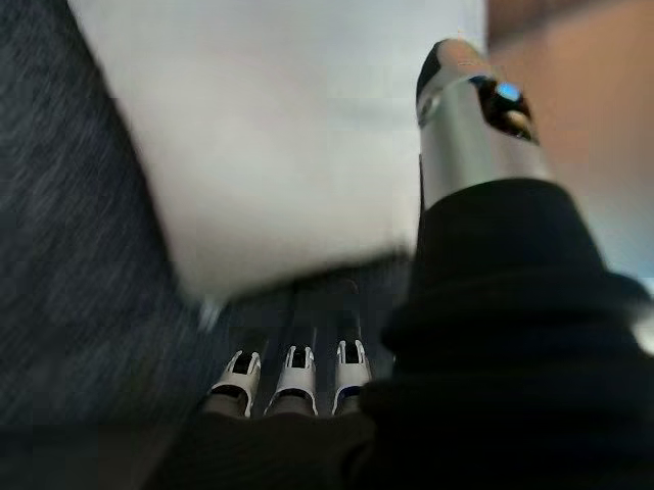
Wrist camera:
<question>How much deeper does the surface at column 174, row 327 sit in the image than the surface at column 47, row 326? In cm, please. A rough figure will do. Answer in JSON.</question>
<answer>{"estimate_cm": 7}</answer>
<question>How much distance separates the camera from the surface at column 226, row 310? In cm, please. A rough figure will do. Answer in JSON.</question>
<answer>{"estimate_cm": 31}</answer>
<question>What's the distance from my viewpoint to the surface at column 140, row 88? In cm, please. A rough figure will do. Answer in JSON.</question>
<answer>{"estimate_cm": 26}</answer>
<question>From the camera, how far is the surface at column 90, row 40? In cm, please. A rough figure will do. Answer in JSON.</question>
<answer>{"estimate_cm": 24}</answer>
